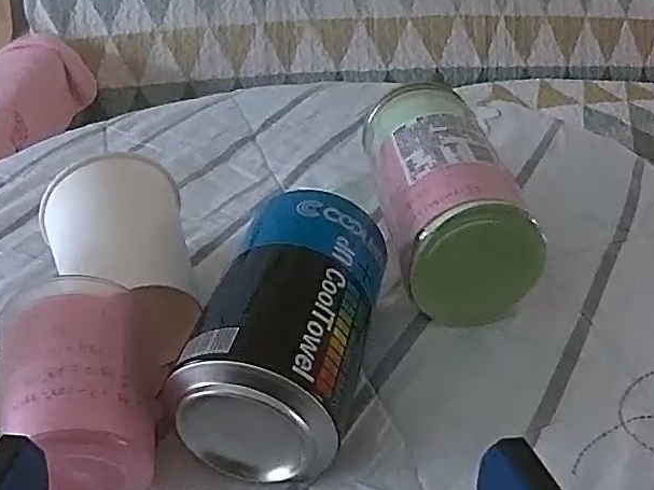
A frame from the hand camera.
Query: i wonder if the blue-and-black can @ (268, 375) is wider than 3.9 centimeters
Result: yes
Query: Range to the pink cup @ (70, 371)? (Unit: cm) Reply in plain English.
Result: The range from the camera to the pink cup @ (70, 371) is 21.9 centimeters.
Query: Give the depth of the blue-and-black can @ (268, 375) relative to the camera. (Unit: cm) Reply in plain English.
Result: From the lens, the blue-and-black can @ (268, 375) is about 20.7 centimeters away.
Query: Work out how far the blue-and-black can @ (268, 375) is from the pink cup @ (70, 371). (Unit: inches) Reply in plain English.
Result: distance from the blue-and-black can @ (268, 375) to the pink cup @ (70, 371) is roughly 2.7 inches
